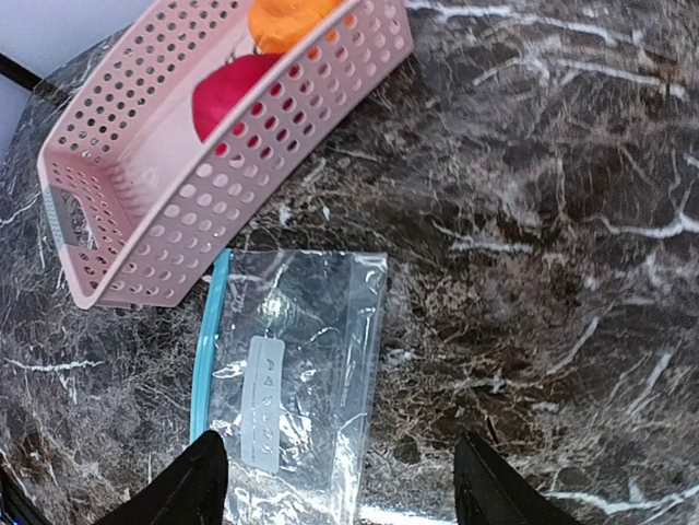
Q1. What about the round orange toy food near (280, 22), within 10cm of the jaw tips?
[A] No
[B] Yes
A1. [A] No

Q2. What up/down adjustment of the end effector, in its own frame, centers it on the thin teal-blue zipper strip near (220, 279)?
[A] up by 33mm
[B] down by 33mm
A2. [B] down by 33mm

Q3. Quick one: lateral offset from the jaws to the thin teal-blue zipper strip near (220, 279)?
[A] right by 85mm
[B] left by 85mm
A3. [B] left by 85mm

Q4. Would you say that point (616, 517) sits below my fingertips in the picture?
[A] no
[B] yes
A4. [B] yes

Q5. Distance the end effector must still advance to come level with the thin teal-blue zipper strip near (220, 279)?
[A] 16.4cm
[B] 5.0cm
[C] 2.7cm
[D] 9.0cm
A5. [A] 16.4cm

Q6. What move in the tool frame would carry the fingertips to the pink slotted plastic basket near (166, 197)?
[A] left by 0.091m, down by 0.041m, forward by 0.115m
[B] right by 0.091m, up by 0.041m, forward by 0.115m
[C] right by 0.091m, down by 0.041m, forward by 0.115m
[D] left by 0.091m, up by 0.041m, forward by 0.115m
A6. [D] left by 0.091m, up by 0.041m, forward by 0.115m

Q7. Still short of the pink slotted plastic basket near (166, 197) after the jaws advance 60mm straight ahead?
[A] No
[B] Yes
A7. [B] Yes

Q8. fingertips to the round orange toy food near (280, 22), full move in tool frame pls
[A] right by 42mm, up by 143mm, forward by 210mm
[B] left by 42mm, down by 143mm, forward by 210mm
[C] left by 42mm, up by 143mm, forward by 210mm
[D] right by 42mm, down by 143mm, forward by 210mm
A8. [C] left by 42mm, up by 143mm, forward by 210mm

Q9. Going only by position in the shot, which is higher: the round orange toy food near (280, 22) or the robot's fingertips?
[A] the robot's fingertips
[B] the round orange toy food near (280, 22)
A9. [B] the round orange toy food near (280, 22)

